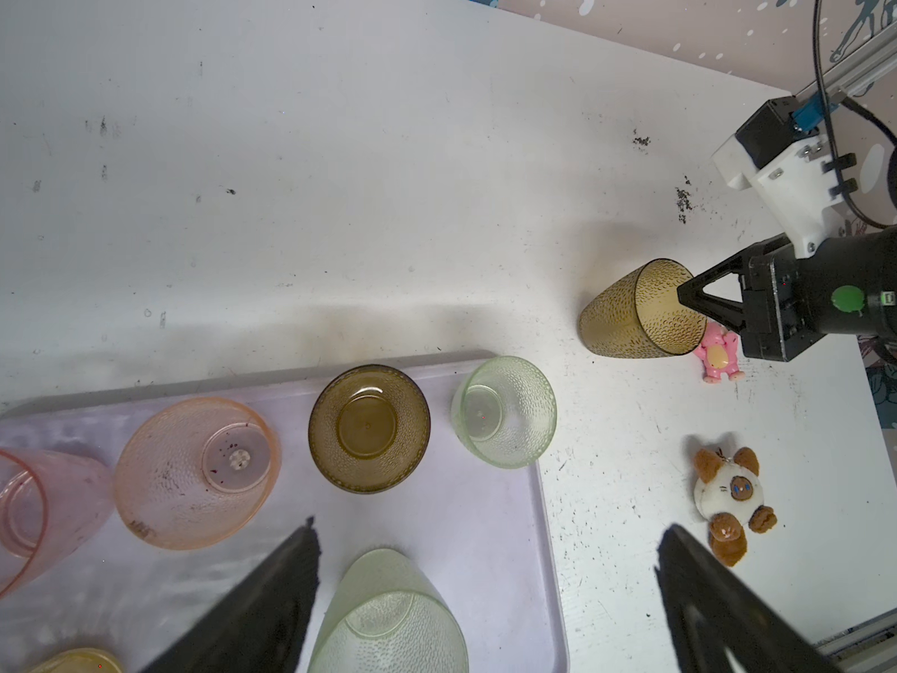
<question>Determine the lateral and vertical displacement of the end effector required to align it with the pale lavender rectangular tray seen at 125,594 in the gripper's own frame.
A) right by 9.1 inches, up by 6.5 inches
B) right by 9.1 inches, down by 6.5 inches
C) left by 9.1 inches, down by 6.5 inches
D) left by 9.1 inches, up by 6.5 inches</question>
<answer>C) left by 9.1 inches, down by 6.5 inches</answer>
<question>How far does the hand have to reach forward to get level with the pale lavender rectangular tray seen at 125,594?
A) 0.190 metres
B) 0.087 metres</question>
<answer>B) 0.087 metres</answer>
